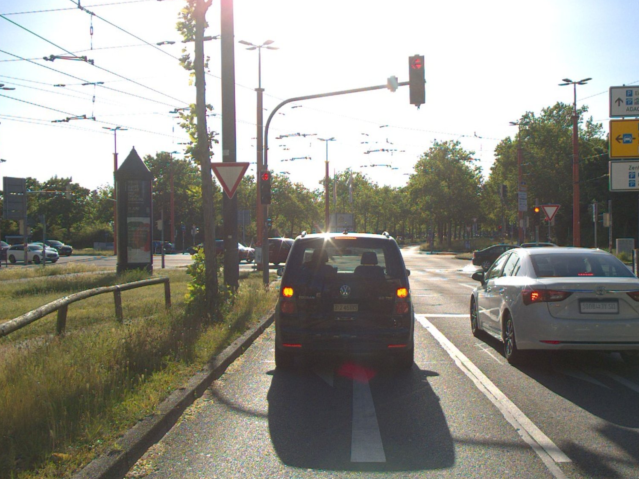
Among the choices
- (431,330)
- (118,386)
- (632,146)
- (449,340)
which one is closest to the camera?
(118,386)

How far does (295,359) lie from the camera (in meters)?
8.48

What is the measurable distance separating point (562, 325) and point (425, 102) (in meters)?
9.69

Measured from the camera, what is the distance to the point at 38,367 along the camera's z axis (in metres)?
6.08

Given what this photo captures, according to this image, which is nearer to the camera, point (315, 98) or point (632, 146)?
point (315, 98)

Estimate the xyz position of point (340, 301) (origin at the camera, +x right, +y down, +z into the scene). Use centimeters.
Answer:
(24, 69, 805)

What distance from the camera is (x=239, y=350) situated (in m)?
9.09

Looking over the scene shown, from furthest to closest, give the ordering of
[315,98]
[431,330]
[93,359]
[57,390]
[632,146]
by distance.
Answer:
1. [632,146]
2. [315,98]
3. [431,330]
4. [93,359]
5. [57,390]

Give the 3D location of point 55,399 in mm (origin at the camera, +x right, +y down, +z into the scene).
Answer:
(-1933, 1115, 5145)

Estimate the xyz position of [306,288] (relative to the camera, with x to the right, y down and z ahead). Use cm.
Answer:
(-15, 55, 802)

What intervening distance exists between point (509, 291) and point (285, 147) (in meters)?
32.1

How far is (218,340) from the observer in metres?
9.61

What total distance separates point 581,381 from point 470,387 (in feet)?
4.37

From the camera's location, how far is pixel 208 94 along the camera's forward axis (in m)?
12.6

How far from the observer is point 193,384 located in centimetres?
689

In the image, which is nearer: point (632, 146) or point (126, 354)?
point (126, 354)

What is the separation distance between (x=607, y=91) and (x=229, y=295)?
1547cm

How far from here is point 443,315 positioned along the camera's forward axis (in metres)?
14.6

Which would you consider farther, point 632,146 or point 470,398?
point 632,146

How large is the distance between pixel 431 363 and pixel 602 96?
16.9 metres

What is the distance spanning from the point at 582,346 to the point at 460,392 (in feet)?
6.29

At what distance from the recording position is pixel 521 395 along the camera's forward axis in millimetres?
6903

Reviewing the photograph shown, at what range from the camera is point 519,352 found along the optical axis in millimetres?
8704
